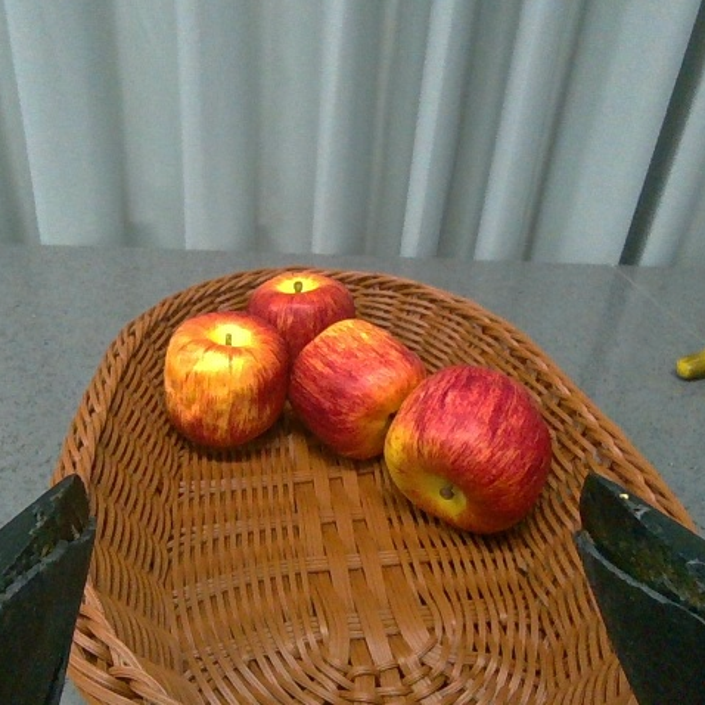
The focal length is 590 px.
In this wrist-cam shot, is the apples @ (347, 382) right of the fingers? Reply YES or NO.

YES.

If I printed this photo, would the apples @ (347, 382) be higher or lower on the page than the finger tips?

Higher.

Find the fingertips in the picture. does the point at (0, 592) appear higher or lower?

Lower.

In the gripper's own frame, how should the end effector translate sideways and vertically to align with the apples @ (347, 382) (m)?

0.029 right; 0.085 down

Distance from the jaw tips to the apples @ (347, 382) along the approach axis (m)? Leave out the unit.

0.167

